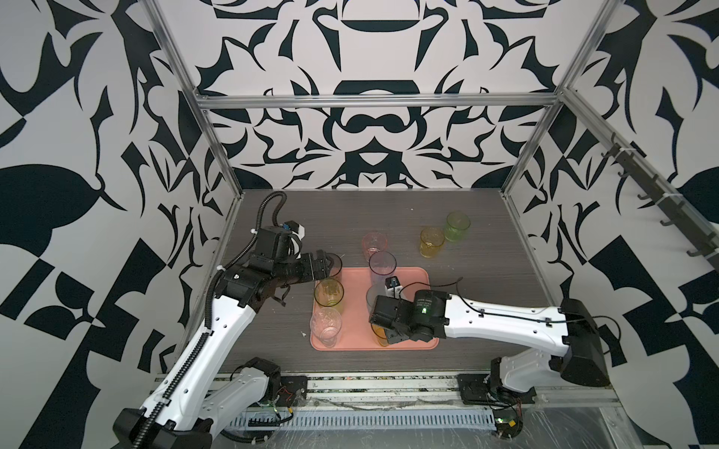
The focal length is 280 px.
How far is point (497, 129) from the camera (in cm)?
107.3
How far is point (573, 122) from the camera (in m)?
0.895
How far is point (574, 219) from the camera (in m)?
0.889
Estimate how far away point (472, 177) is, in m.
1.248
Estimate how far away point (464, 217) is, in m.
1.037
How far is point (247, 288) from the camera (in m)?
0.482
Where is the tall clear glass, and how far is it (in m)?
(326, 327), 0.850 m
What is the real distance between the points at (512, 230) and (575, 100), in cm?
48.6
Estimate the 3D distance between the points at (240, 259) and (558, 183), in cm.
102.4
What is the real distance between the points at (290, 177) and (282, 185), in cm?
6.6
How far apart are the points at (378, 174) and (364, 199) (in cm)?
12.3
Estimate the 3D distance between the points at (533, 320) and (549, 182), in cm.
76.2
